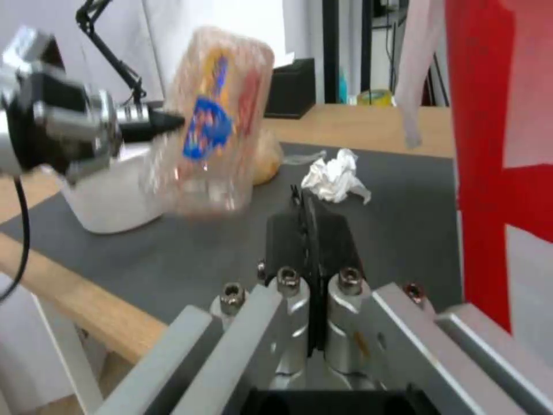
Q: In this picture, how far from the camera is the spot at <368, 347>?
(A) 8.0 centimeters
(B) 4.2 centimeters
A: A
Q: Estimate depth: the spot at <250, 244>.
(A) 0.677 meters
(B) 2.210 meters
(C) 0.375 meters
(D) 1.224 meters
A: C
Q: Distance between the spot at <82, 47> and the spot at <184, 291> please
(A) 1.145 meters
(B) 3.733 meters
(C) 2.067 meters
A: A
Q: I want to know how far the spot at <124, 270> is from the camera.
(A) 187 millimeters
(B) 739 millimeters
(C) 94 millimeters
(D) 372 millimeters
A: D
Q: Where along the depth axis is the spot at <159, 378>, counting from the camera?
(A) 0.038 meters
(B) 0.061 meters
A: B
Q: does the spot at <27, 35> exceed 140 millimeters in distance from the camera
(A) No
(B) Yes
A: B
